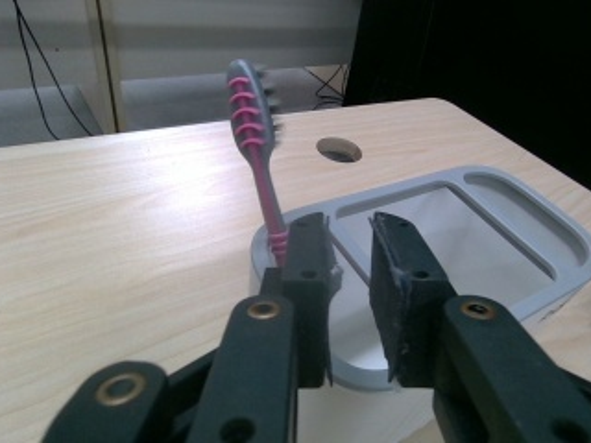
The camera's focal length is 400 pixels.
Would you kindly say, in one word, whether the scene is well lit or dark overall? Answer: Well-lit
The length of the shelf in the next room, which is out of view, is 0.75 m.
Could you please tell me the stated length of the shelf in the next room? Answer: The shelf in the next room is 0.75 m long.
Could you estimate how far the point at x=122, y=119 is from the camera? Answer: 1.48 m
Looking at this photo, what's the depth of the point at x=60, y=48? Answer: 1.22 m
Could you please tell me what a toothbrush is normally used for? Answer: Cleaning teeth
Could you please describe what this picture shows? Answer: A black two-fingered gripper is in front of a grey and white plastic holder with a pink and grey toothbrush standing in it, on a light wooden table.
